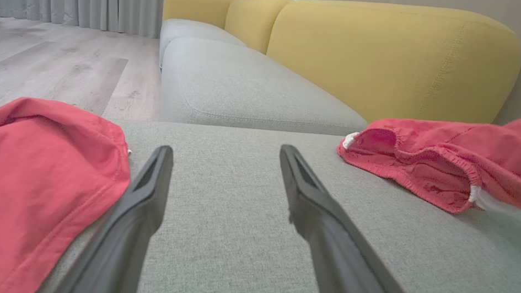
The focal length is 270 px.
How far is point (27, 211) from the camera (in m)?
0.176
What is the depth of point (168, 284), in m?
0.186
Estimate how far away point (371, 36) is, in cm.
86.3
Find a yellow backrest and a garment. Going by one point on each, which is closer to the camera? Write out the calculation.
Yellow backrest: pixel (413, 62), depth ≈ 71.4 cm
Garment: pixel (488, 165), depth ≈ 29.2 cm
Depths: 29.2 < 71.4
Answer: garment
